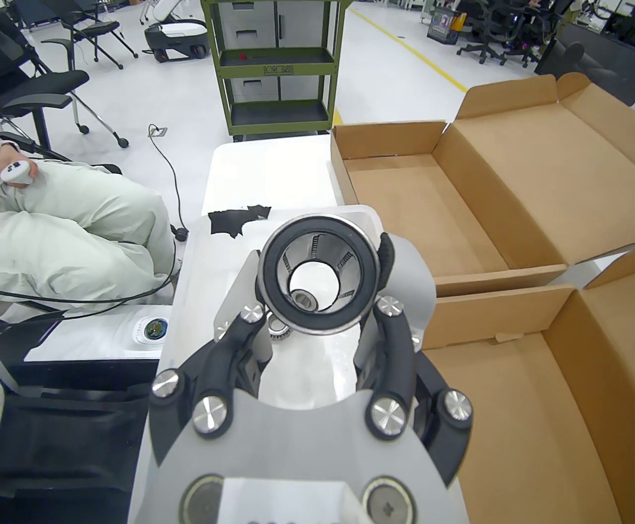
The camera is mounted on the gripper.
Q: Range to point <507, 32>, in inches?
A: Roughly 89.1 in.
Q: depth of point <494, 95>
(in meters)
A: That's 0.370 m.
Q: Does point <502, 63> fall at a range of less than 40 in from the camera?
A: no
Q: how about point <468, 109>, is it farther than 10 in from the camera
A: yes
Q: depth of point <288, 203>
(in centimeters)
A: 39.1 cm.
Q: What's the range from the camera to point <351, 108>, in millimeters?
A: Approximately 1718 mm.
